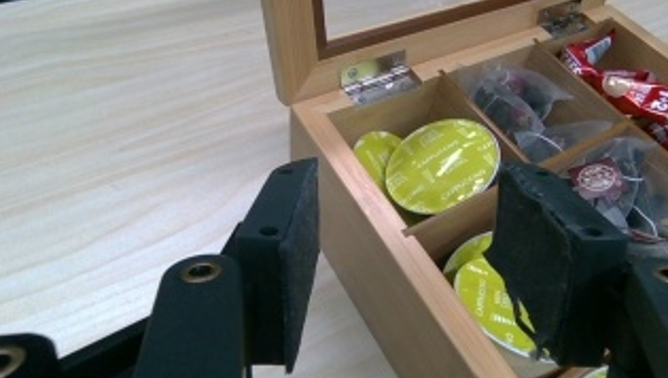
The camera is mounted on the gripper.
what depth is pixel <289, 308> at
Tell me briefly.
The estimated depth of pixel <289, 308> from the camera is 0.078 m.
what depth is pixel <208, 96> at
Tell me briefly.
The estimated depth of pixel <208, 96> from the camera is 0.312 m.
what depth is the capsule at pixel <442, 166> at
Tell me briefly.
The estimated depth of the capsule at pixel <442, 166> from the camera is 0.202 m.
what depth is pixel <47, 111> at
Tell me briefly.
The estimated depth of pixel <47, 111> from the camera is 0.296 m.
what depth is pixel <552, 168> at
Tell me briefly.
The estimated depth of pixel <552, 168> from the camera is 0.202 m.
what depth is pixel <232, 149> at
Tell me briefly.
The estimated depth of pixel <232, 149> from the camera is 0.287 m.
